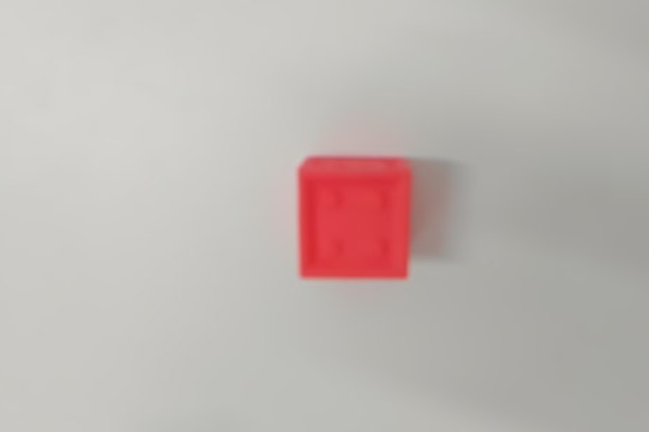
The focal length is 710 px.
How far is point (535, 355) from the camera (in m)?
0.416
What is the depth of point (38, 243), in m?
0.400
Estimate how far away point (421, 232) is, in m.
0.397
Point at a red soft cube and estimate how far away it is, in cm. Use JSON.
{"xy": [354, 198], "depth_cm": 34.3}
